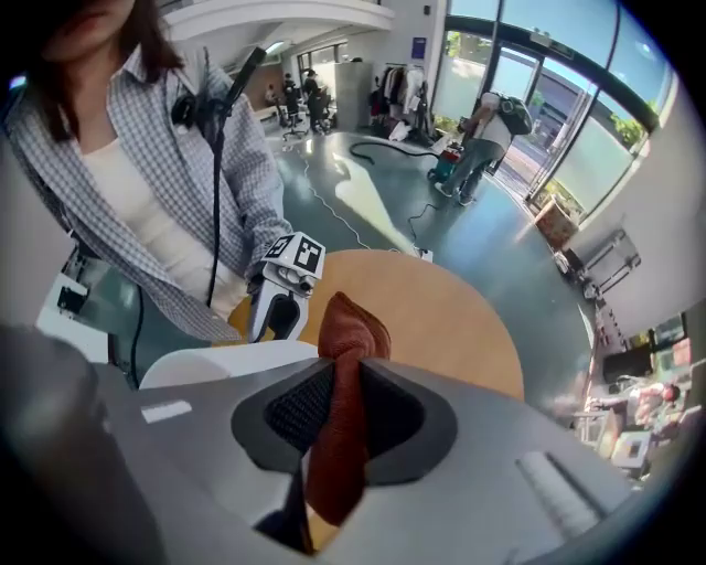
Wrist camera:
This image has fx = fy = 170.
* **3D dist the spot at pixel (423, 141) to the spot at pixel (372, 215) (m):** 2.6
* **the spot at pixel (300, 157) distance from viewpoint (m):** 2.2
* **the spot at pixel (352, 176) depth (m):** 2.0
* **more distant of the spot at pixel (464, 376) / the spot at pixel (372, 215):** spot at pixel (372, 215)
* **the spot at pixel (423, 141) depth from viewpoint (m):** 2.6
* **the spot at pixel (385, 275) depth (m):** 0.5
